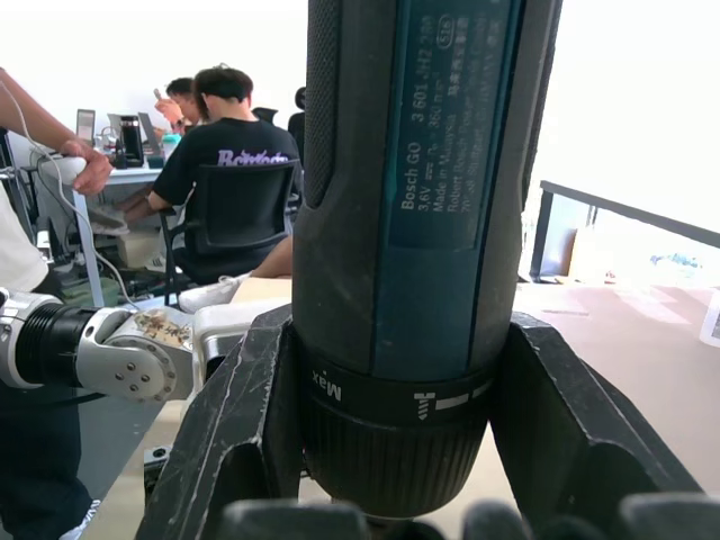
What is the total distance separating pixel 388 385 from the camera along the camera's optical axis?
0.227ft

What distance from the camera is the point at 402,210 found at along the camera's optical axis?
61 mm

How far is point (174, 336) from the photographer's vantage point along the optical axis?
0.293m

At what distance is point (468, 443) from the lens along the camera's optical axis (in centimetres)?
8.1

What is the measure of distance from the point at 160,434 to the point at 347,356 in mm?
336

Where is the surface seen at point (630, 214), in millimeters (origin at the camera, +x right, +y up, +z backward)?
(674, 145, -1118)

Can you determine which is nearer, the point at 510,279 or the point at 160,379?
the point at 510,279

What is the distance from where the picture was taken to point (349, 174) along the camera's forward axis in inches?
2.44

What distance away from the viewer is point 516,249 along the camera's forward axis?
0.069m

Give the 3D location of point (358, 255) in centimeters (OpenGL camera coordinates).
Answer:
(-0.1, 0.2, -6.4)

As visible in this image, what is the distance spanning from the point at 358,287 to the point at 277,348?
1.7cm

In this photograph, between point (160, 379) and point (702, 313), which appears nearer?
point (160, 379)

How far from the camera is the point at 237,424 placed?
0.192 feet

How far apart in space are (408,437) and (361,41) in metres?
0.060

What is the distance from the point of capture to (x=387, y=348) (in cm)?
6.7

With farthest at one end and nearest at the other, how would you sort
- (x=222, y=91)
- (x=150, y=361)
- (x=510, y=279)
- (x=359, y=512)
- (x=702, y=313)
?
(x=222, y=91) → (x=702, y=313) → (x=150, y=361) → (x=510, y=279) → (x=359, y=512)

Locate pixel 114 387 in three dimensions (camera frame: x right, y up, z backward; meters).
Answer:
(-0.169, -0.078, -0.295)

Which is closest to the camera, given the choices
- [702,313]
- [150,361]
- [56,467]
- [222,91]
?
[150,361]

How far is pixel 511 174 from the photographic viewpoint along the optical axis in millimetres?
63

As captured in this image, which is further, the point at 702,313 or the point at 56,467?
the point at 56,467

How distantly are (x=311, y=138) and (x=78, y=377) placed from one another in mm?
313

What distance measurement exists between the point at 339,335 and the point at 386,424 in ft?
0.055
